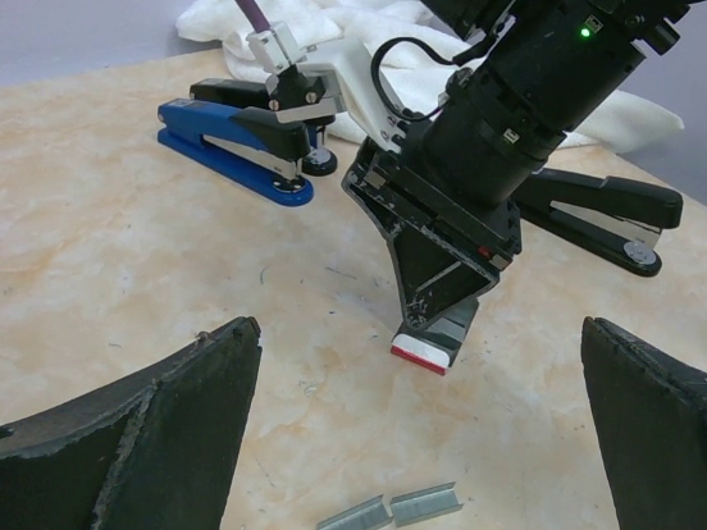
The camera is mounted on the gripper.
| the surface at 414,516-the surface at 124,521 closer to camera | surface at 124,521 |
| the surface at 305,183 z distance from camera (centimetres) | 47.3 |
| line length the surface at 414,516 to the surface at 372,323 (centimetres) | 13.2 |
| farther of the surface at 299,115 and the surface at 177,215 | surface at 177,215 |
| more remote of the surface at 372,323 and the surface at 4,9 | surface at 4,9 |
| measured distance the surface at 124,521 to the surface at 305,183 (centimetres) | 40.1 |
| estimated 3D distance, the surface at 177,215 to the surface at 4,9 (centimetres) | 29.3 |
